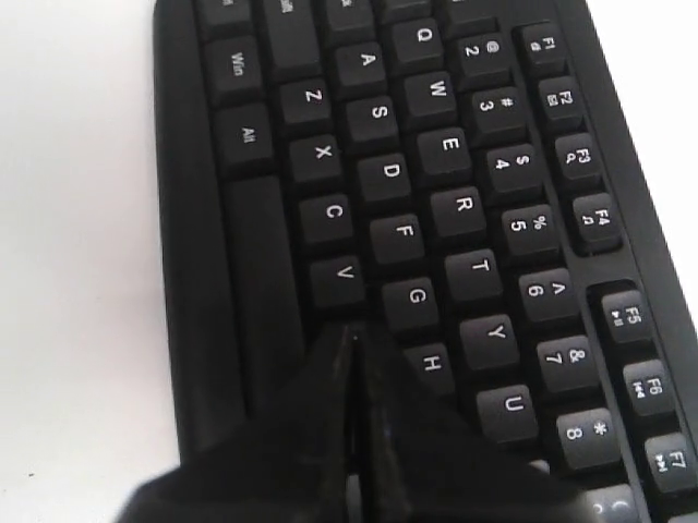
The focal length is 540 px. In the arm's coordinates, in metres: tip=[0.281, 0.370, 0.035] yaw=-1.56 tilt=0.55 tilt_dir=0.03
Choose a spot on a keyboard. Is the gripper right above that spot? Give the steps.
Keyboard: pixel (418, 166)
Where the gripper would land: (352, 382)
Gap right in the image ≈ 0.019 m
Gap up in the image ≈ 0.064 m
Image right, in the arm's axes = (cos(yaw), sin(yaw)) = (cos(-1.56), sin(-1.56)) = (0.011, -1.000)
Image up, in the arm's axes = (-sin(yaw), cos(yaw)) = (1.000, 0.011)
Move = gap right × image right + gap up × image up = 0.019 × (0.011, -1.000) + 0.064 × (1.000, 0.011) = (0.064, -0.018) m
Goal = tip + move = (0.281, 0.370) + (0.064, -0.018) = (0.345, 0.352) m
Length of the move = √(0.064² + (-0.018)²) = 0.066 m
Lined up (within 0.02 m)? 0.066 ≥ 0.02, so no
